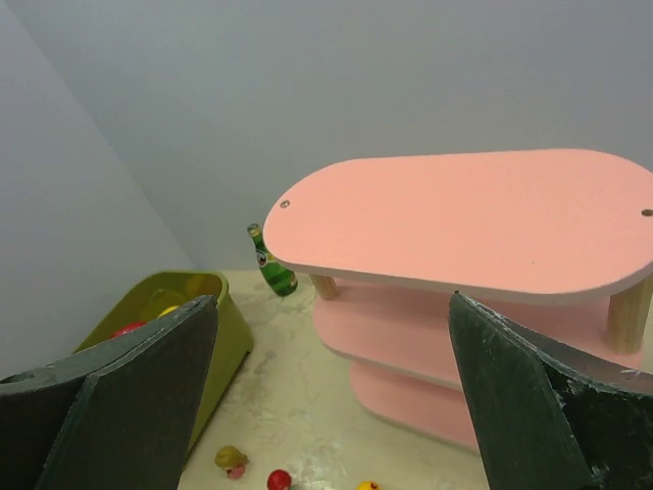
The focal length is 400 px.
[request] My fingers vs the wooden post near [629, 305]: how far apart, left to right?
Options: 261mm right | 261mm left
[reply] 261mm right
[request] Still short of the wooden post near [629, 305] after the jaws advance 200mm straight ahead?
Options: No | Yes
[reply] No
